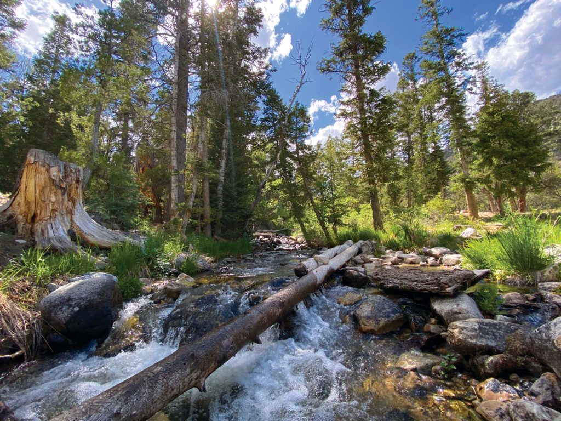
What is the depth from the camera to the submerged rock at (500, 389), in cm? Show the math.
Opposite edges: (474, 390), (517, 391)
Physical size parallel to the image plane ≈ 37.9 cm
Size in pixels = √((517 - 474)² + (391 - 390)²) = 43 px
Focal length ≈ 230 px
Distance from the camera = focal length × physical size / size in pixels = 230 × 37.9 / 43 = 202.7 cm
